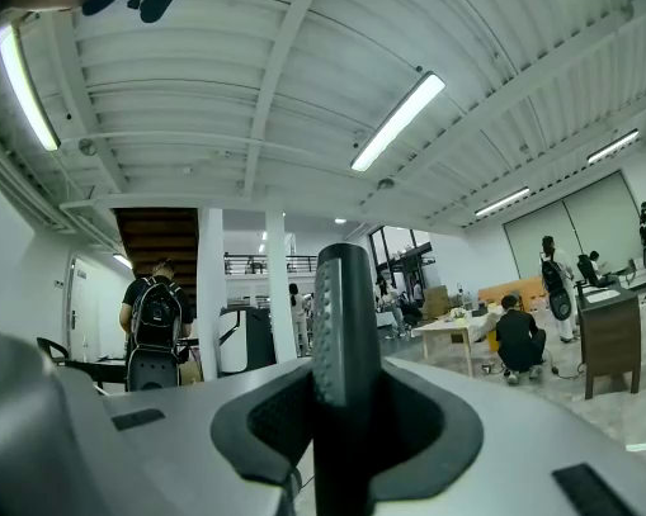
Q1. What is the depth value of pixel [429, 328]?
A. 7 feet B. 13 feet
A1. A. 7 feet

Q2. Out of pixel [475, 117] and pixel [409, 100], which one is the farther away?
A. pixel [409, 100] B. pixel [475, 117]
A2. B. pixel [475, 117]

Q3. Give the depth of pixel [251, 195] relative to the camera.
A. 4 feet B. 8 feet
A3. B. 8 feet

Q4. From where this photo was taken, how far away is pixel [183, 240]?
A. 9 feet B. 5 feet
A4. A. 9 feet

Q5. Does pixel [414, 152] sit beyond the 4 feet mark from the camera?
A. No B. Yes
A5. B. Yes

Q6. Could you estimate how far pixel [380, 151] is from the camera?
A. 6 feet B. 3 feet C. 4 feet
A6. A. 6 feet

